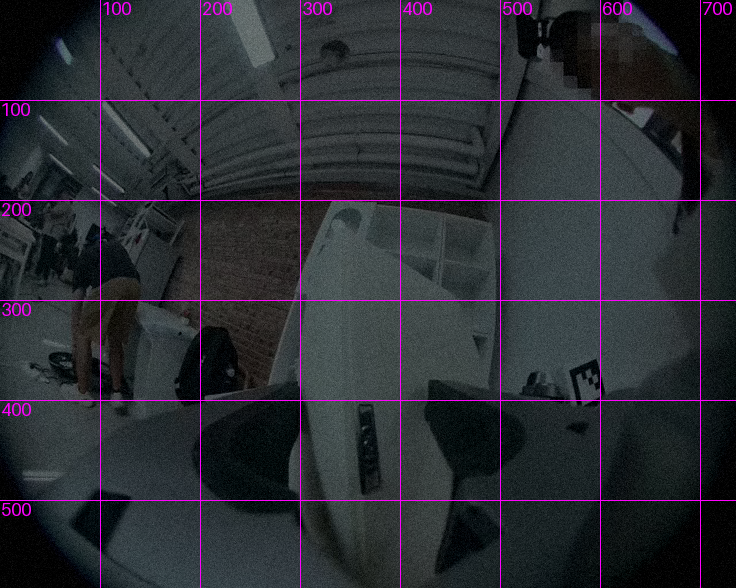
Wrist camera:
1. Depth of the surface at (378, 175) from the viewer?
About 1.49 m.
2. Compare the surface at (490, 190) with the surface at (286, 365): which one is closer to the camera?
The surface at (286, 365).
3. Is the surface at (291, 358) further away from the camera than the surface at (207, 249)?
Nope.
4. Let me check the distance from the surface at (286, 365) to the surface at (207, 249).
About 1.89 m.
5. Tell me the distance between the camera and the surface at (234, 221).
About 1.69 m.
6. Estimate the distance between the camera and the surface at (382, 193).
About 1.47 m.
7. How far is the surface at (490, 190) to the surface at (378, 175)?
About 1.06 m.
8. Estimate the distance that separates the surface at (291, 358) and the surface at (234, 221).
About 1.87 m.
